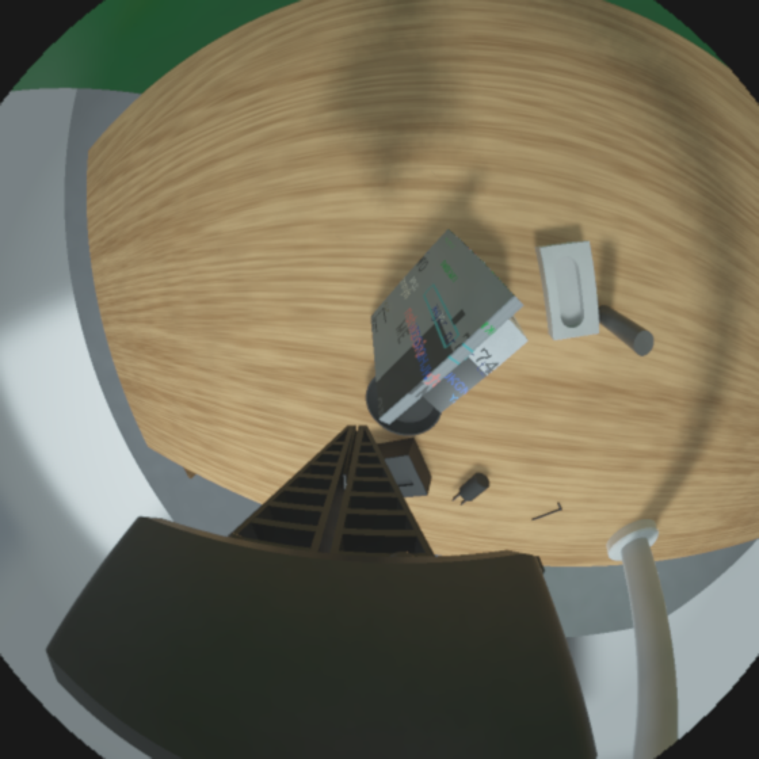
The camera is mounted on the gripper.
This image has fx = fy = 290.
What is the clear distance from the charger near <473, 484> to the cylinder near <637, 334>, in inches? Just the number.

7.9

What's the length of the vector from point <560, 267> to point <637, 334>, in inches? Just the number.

3.2

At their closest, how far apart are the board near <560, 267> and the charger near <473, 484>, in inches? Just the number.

6.6

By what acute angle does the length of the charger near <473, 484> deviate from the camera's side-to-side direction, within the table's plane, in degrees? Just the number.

63

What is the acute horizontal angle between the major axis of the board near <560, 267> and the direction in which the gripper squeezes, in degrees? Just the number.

72

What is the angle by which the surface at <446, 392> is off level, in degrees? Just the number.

0

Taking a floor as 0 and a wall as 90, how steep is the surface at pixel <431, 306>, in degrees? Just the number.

64

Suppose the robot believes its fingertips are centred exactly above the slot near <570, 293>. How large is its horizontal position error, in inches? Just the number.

5.3

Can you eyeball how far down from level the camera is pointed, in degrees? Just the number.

58

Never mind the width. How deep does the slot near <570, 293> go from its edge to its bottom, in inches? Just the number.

0.3

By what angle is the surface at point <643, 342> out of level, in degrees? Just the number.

1

